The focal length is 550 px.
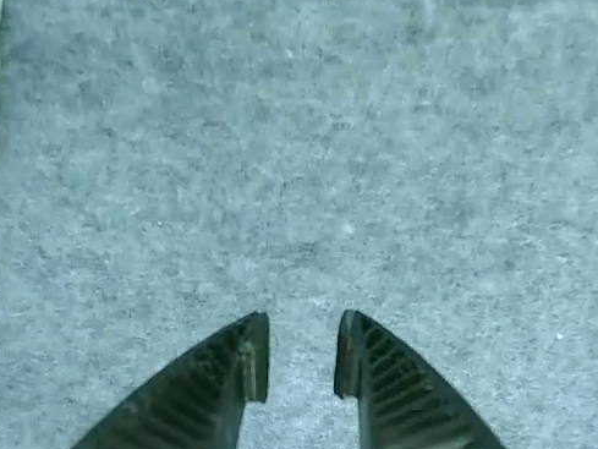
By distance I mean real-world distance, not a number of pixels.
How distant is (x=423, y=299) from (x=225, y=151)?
0.095m

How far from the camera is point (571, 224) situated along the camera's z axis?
0.202 meters

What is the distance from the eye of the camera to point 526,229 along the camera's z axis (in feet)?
0.667

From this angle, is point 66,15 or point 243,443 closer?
point 66,15

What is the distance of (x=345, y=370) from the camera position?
0.114 meters

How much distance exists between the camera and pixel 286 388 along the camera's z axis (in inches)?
9.08

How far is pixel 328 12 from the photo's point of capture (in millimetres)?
182

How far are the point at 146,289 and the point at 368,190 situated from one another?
0.095m

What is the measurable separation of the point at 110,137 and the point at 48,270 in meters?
0.060

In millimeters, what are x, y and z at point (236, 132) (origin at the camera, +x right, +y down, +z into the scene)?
(-22, -32, 195)

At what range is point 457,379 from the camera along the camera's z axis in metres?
0.227

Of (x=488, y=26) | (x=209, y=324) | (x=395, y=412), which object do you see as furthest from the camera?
(x=209, y=324)

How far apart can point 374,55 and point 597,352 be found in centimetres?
14.9

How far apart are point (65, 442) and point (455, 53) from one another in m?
0.227

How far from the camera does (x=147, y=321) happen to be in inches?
8.73

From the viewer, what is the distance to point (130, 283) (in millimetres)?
216

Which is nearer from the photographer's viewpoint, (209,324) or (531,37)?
(531,37)

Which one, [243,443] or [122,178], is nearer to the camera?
[122,178]

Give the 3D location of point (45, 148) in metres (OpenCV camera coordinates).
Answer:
(-0.089, -0.027, 0.197)

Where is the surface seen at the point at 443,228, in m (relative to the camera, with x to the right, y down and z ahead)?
(0.054, 0.001, 0.204)

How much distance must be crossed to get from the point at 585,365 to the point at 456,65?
133 mm

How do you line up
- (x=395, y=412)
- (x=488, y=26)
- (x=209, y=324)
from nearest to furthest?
(x=395, y=412) → (x=488, y=26) → (x=209, y=324)

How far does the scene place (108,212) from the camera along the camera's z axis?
8.13 inches
